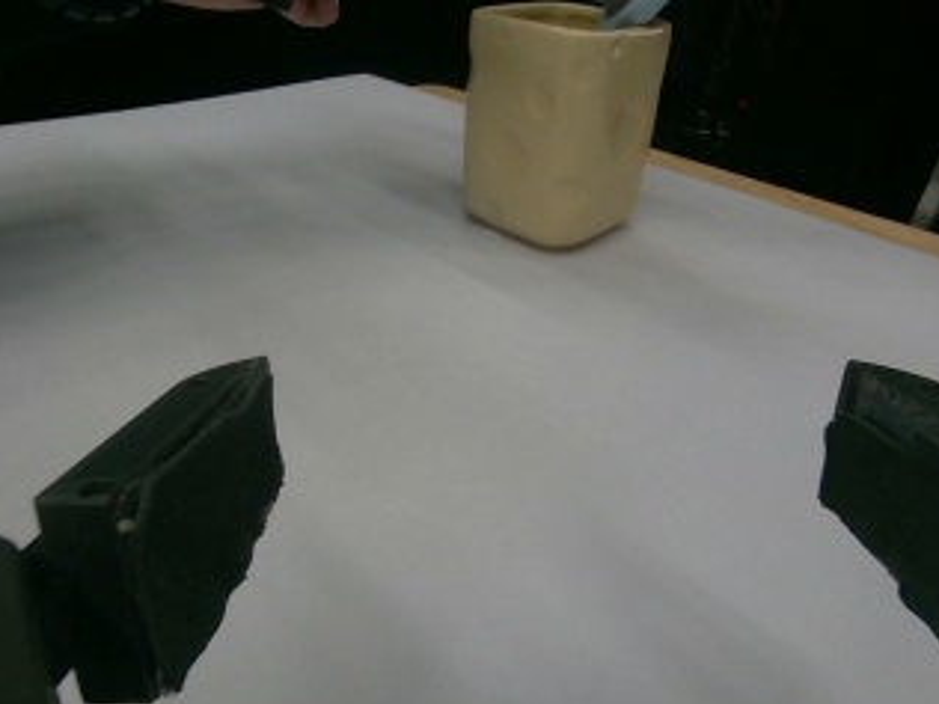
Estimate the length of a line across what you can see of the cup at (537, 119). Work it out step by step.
True size ~ 10.0 cm
Opposite edges: (466, 106), (650, 142)
Size in the image = sqrt((650 - 466)**2 + (142 - 106)**2) = 187 px
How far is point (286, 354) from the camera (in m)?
0.265
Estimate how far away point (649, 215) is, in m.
0.408
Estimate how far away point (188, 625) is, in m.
0.070
